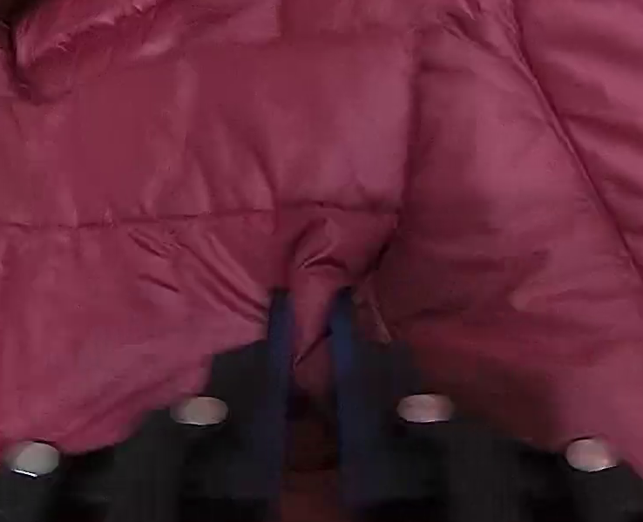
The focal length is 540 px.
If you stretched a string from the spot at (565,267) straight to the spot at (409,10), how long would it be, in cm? 8.1 cm
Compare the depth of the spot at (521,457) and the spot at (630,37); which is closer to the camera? The spot at (521,457)
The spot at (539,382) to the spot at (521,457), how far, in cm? 3.4 cm
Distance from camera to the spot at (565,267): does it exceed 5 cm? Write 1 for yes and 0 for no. 1
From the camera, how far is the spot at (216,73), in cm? 14.3 cm
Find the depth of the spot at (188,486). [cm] 7.2 cm
